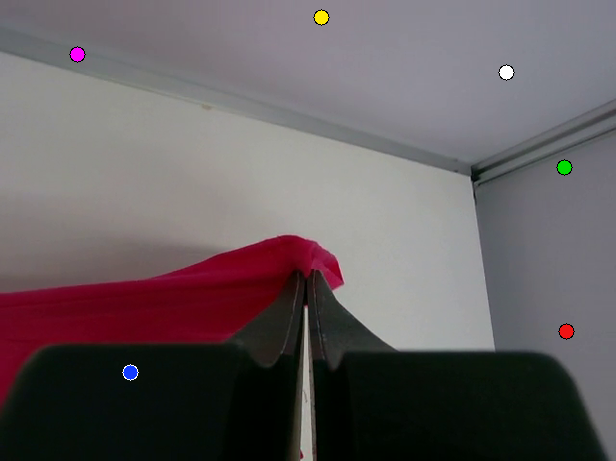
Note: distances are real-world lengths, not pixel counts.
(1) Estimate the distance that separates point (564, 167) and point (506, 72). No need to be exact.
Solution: 20 centimetres
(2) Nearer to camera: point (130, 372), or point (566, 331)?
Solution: point (130, 372)
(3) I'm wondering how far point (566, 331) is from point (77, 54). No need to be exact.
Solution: 66 centimetres
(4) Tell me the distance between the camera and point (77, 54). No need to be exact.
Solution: 36 centimetres
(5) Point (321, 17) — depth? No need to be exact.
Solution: 34 centimetres
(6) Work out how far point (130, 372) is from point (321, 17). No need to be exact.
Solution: 37 centimetres
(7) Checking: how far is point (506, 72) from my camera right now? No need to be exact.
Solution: 41 centimetres
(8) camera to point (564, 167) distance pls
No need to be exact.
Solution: 52 centimetres
